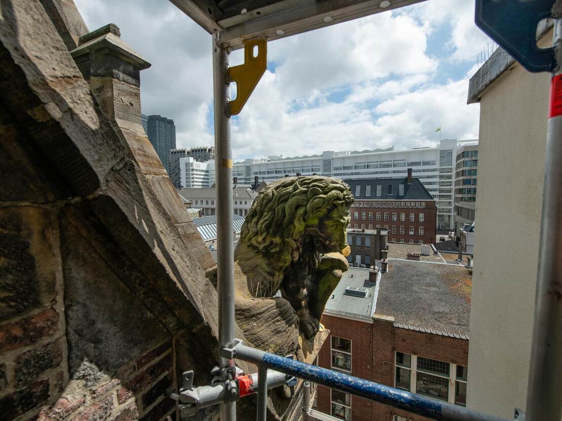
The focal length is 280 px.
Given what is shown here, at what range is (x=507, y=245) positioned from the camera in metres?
1.99

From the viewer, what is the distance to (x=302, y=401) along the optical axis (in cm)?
351

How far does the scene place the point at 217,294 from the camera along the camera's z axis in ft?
5.47

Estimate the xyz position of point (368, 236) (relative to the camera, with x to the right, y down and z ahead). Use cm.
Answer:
(783, 233, 2531)

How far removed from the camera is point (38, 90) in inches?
32.1

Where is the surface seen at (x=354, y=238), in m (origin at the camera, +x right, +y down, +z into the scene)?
(6.75, 2.62, 25.88)

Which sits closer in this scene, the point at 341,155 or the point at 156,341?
the point at 156,341

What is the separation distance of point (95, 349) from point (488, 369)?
2.79 metres

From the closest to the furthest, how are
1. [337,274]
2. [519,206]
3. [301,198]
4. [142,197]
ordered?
1. [142,197]
2. [519,206]
3. [301,198]
4. [337,274]

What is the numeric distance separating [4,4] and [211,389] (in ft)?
5.30

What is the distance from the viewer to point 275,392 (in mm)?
2406

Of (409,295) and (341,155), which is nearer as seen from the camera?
(409,295)

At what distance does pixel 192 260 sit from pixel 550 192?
1506 mm

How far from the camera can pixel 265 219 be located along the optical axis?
3145 mm

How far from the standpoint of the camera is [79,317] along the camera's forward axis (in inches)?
42.0

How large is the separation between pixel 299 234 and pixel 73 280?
2.32 m

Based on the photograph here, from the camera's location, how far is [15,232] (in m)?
0.90

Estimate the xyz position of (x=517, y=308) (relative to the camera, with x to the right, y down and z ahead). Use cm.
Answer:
(156, 64, 184)

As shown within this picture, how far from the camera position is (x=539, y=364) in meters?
0.75

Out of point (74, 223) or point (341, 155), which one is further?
point (341, 155)

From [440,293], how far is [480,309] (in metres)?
10.7

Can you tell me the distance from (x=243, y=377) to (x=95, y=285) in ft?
2.82

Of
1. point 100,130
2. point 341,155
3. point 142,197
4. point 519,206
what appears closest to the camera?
point 100,130
